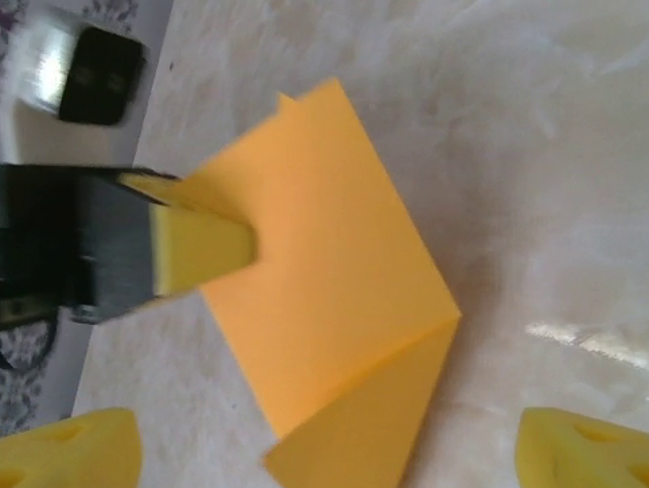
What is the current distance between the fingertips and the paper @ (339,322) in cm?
About 9.7 cm
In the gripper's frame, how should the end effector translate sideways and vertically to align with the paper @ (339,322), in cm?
0.5 cm to the right / 3.9 cm down
